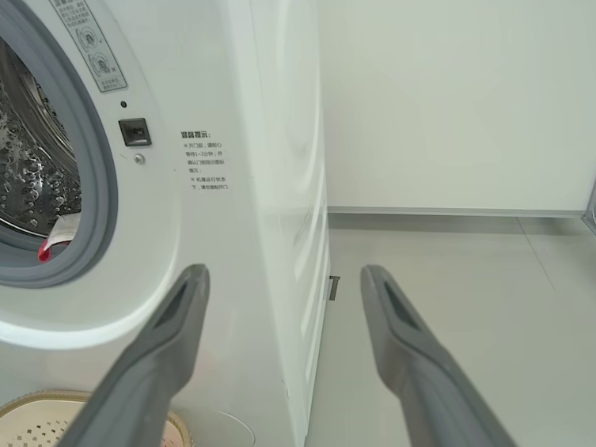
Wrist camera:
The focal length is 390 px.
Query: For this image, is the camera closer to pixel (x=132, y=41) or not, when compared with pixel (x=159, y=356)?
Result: no
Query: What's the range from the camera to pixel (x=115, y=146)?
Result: 31.3 cm
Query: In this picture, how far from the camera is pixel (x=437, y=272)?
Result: 88.0 cm
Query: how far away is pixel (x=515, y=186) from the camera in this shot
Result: 90.3 cm
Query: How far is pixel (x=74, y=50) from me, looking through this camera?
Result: 28.5 cm
